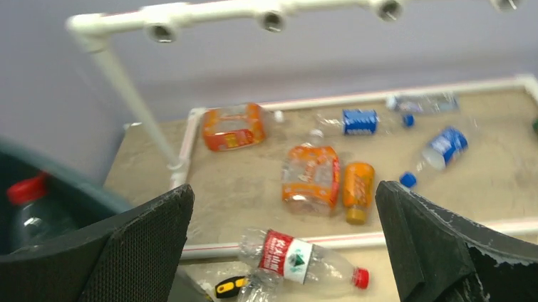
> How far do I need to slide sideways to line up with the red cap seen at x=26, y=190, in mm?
325 millimetres to the left to line up with the red cap seen at x=26, y=190.
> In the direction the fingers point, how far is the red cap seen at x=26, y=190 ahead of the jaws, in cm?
Around 11.1 centimetres forward.
